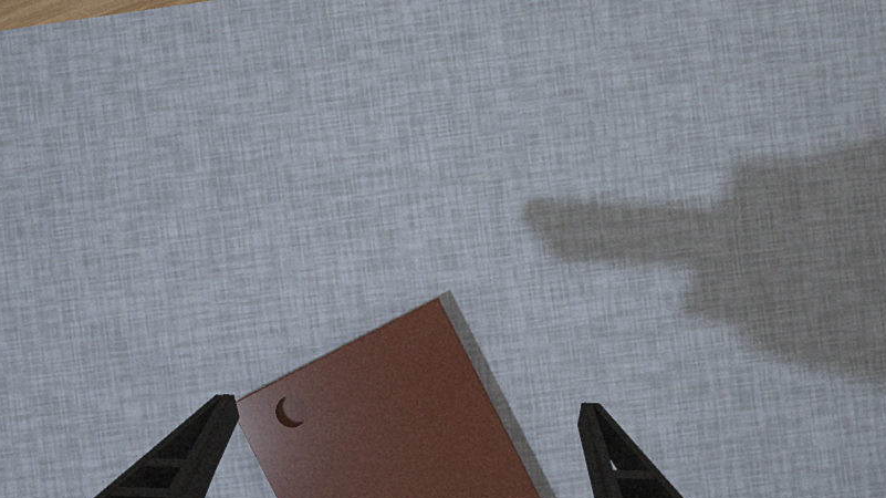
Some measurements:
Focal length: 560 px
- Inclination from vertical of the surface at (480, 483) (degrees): 90
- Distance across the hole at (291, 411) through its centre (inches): 0.6
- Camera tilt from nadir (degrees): 2
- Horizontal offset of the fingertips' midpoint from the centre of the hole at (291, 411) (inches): 2.7
